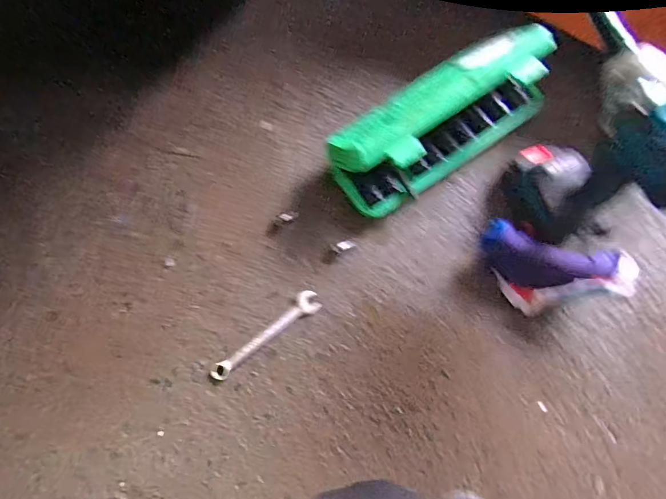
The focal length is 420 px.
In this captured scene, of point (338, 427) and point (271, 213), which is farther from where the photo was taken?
point (271, 213)

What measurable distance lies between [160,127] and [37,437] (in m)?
0.404

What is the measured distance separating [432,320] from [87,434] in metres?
0.422

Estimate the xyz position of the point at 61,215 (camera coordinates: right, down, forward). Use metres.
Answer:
(-0.343, -0.043, 0.529)

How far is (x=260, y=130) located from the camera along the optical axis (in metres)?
0.567

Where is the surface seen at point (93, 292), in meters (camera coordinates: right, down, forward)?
(-0.296, 0.053, 0.517)

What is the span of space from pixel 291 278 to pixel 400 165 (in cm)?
19.2

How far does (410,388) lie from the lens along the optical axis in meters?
0.491

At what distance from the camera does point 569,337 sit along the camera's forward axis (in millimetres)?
501

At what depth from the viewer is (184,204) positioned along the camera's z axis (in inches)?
21.41

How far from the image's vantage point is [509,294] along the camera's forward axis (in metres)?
0.503

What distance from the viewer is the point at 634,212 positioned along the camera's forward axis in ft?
1.735

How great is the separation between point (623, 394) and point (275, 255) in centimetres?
44.1

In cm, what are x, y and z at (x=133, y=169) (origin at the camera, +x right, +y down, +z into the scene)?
(-26.2, -10.5, 54.8)

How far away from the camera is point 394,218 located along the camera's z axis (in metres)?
0.531

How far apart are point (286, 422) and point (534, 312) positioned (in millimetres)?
316

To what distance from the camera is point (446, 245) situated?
529 millimetres

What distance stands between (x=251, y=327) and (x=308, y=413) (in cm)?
12.0

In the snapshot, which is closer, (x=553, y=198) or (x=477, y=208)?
(x=553, y=198)

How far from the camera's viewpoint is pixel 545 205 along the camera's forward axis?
0.480 m
